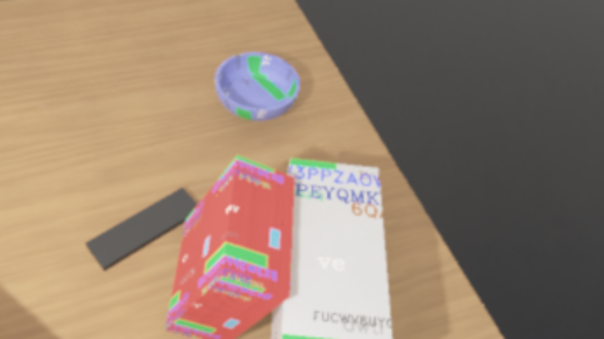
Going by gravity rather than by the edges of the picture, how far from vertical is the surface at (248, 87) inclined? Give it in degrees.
89 degrees

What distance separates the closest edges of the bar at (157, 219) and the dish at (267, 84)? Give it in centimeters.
9.1 cm

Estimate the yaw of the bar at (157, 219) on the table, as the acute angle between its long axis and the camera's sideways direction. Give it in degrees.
43 degrees

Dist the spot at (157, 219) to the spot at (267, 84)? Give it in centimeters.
18.9 cm

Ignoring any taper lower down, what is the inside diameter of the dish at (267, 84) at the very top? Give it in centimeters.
7.4 cm

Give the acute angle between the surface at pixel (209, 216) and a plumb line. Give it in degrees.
23 degrees

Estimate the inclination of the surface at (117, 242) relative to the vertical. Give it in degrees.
90 degrees

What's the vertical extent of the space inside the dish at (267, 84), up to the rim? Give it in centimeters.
2.2 cm

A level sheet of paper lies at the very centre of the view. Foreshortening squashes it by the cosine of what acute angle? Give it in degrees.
39 degrees

